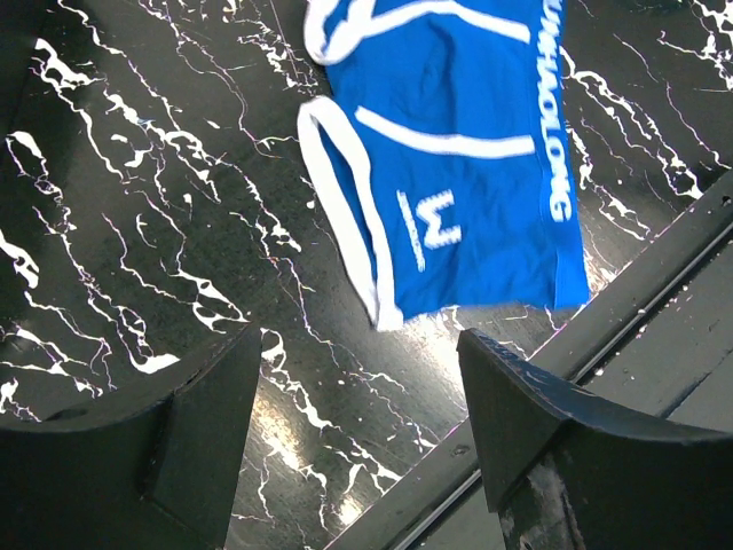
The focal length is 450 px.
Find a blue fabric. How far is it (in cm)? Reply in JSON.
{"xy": [436, 75], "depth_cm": 34.4}
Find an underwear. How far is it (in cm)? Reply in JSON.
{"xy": [436, 154], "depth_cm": 33.8}
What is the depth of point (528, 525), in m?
0.087
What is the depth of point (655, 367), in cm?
34.3
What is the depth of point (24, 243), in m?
0.315
